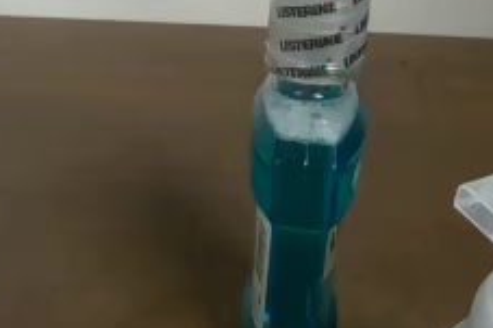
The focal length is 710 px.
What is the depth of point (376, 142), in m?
0.46
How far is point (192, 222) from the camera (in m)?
0.39
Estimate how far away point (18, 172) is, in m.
0.43
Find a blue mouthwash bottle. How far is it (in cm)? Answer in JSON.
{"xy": [307, 107], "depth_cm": 21.7}
